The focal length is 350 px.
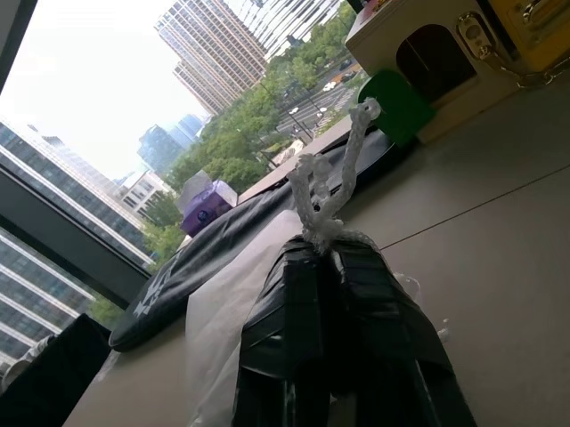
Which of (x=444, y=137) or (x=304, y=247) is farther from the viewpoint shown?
(x=444, y=137)

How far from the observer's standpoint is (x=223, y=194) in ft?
2.248

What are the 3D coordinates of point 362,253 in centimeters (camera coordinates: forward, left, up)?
(7.4, -1.7, -0.8)

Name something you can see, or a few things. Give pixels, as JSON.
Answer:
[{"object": "drawstring", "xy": [324, 200]}]

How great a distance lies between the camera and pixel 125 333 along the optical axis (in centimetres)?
56.3

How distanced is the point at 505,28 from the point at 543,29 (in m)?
0.025

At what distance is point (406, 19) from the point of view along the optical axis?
0.280 meters

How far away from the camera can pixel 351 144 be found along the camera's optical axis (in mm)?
89

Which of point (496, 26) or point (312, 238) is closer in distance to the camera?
point (312, 238)

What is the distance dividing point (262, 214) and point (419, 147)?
21.6cm

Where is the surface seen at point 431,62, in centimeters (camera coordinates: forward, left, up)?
(29.6, -12.7, 12.8)

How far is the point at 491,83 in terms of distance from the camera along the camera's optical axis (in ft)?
0.939

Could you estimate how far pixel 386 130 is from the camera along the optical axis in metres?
0.332

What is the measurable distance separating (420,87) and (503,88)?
0.210 ft

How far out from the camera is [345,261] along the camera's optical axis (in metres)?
0.071

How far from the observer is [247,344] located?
0.203 ft

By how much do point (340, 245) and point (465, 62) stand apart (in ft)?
0.919
